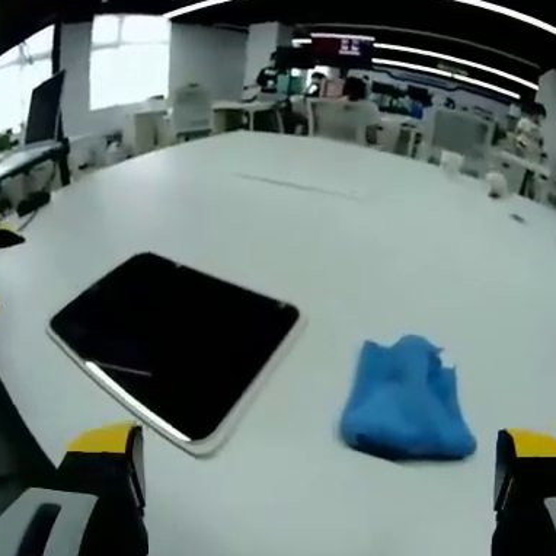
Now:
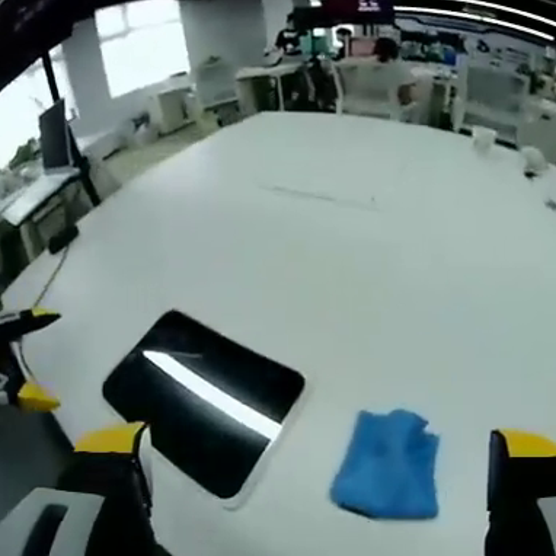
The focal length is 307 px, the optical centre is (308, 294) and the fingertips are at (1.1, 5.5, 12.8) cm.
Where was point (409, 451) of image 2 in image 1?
[430, 379]
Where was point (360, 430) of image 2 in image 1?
[366, 358]
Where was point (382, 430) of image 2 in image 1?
[393, 357]
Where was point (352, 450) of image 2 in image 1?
[361, 379]
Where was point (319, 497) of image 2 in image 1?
[323, 434]
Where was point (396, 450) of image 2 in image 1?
[416, 375]
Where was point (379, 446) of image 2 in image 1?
[394, 371]
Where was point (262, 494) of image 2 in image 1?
[247, 433]
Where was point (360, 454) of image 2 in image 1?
[371, 383]
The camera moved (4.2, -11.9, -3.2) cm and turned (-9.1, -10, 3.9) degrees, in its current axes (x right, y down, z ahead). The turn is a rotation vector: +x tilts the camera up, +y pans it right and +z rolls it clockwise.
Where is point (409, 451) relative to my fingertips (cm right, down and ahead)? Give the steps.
Same point in image 1: (430, 379)
Lens distortion: too large to triangulate
Depth ≈ 23.6 cm
Right of the camera ≈ 9.0 cm
Down from the camera ≈ 14.0 cm
From the fingertips = (right, down, depth) − fingertips = (9.0, 14.0, 23.6) − (1.1, 5.5, 12.8) = (7.9, 8.5, 10.8) cm
Would closing now pinch that exact spot? no
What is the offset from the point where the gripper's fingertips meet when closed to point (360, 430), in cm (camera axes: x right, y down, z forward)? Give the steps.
Same point in image 1: (366, 358)
Lens distortion: too large to triangulate
Depth ≈ 26.9 cm
Right of the camera ≈ 4.9 cm
Down from the camera ≈ 12.9 cm
From the fingertips = (right, down, depth) − fingertips = (4.9, 12.9, 26.9) − (1.1, 5.5, 12.8) = (3.8, 7.4, 14.1) cm
Would closing now pinch that exact spot? no
